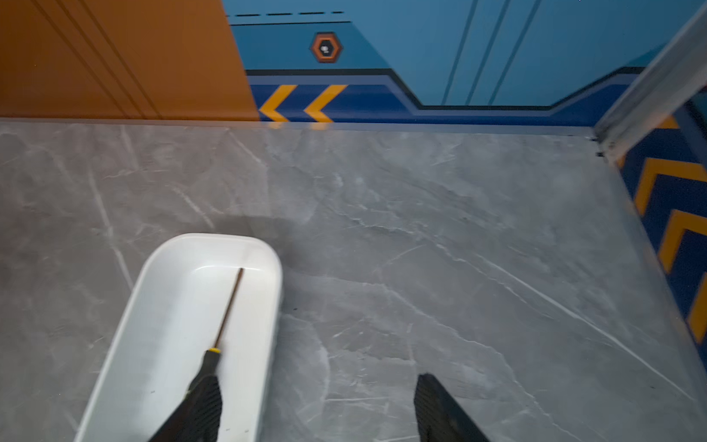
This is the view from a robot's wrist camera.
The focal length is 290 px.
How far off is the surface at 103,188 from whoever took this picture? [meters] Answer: 0.445 meters
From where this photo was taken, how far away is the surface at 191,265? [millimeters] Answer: 362 millimeters
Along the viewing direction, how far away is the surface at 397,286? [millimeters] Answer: 369 millimeters
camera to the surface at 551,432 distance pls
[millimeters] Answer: 302 millimeters
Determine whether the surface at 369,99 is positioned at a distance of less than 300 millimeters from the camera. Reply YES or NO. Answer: NO
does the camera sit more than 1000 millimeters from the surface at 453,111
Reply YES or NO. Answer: NO
